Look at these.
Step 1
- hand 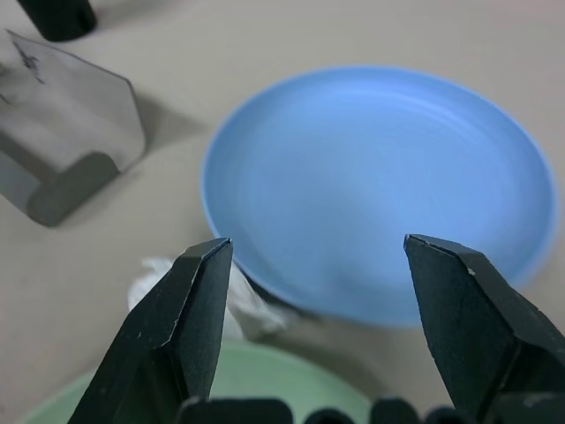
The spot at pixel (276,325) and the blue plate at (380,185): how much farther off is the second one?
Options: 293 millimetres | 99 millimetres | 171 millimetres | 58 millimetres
58 millimetres
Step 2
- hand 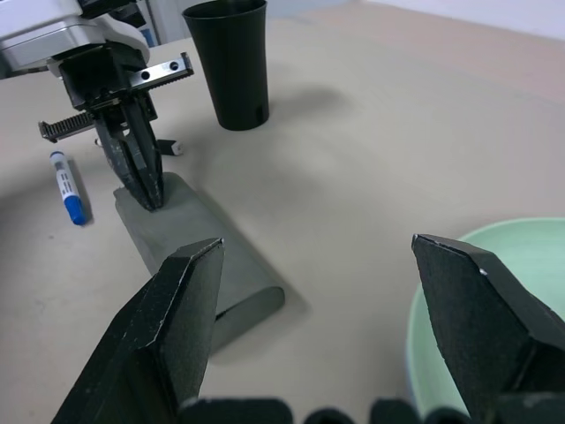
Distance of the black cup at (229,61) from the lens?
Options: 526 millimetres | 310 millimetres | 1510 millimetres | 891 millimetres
310 millimetres
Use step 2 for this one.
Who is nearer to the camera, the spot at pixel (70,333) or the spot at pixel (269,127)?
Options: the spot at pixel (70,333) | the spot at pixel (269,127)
the spot at pixel (70,333)
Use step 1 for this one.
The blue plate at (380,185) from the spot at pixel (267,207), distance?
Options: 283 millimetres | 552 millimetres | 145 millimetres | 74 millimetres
74 millimetres
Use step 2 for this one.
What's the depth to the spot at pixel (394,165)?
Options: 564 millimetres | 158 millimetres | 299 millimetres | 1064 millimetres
299 millimetres
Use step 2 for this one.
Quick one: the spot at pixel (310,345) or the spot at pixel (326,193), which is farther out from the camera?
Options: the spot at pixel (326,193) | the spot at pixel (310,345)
the spot at pixel (326,193)
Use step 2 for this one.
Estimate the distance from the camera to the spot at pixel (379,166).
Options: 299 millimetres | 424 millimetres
299 millimetres
